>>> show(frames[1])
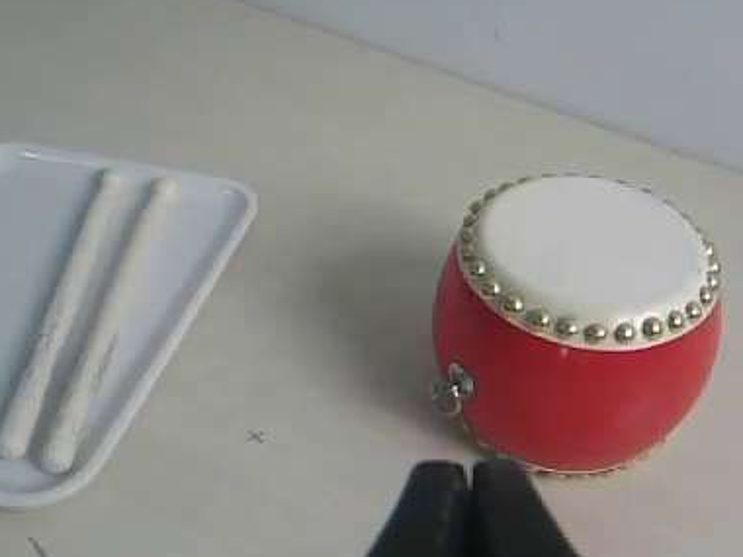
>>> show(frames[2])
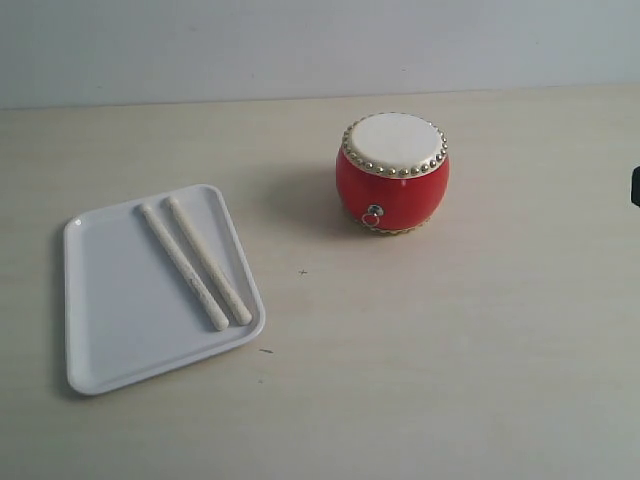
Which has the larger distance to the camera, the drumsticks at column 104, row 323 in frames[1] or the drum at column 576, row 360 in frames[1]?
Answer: The drumsticks
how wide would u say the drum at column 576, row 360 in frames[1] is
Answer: 0.131 m
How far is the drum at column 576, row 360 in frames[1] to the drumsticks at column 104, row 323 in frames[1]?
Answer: 0.259 m
